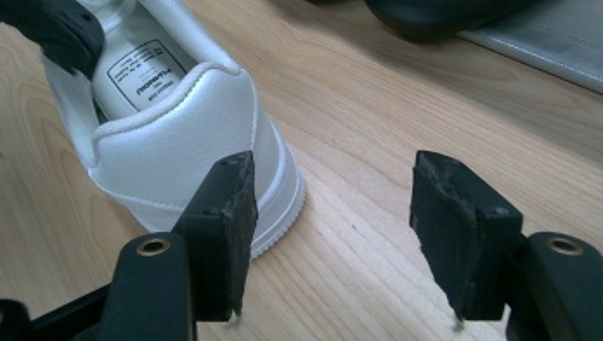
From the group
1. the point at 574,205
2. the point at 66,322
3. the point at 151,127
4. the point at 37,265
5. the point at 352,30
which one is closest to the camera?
the point at 66,322

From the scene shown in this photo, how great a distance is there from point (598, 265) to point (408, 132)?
154 mm

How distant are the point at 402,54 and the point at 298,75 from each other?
70mm

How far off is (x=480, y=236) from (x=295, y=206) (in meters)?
0.12

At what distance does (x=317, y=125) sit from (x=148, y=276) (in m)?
0.18

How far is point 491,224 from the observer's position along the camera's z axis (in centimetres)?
7.1

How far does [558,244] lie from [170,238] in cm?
7.2

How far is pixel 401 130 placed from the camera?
0.21 meters

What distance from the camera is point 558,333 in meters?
0.06

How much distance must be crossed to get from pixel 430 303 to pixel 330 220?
61mm

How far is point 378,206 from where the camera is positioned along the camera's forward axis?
19.3 cm

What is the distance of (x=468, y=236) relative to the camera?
74 millimetres

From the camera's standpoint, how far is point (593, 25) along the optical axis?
21.9 centimetres

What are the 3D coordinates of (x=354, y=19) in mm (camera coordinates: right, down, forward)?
(39, -111, 274)

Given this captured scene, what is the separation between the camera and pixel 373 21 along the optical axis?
26.9 cm

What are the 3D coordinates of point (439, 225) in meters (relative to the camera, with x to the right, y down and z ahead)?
(0.031, 0.013, 0.086)

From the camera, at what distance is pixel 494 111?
20.6 centimetres

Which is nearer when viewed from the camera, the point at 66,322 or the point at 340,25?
the point at 66,322

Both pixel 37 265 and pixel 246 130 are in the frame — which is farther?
pixel 37 265

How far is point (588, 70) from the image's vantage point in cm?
19.9

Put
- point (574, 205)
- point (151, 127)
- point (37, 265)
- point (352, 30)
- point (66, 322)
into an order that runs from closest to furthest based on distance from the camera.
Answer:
1. point (66, 322)
2. point (151, 127)
3. point (574, 205)
4. point (37, 265)
5. point (352, 30)

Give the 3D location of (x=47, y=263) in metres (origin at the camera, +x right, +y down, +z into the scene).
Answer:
(-0.151, 0.056, 0.225)

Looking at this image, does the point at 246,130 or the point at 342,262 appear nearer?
the point at 246,130
